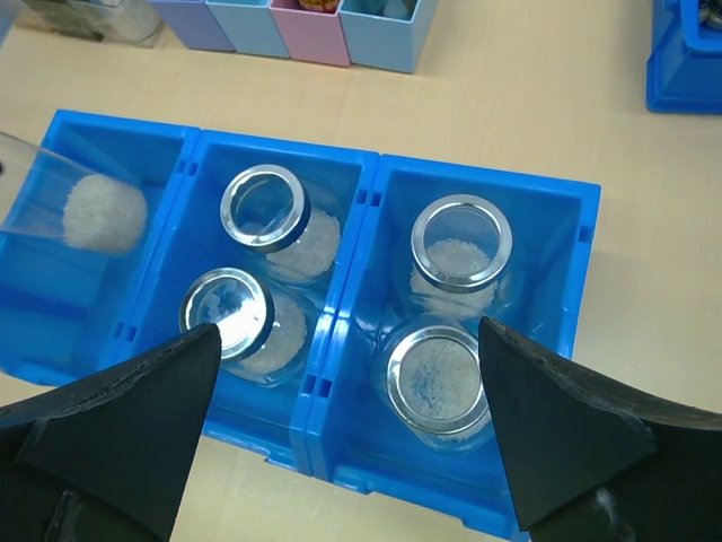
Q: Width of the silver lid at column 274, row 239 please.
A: About 2.5 inches
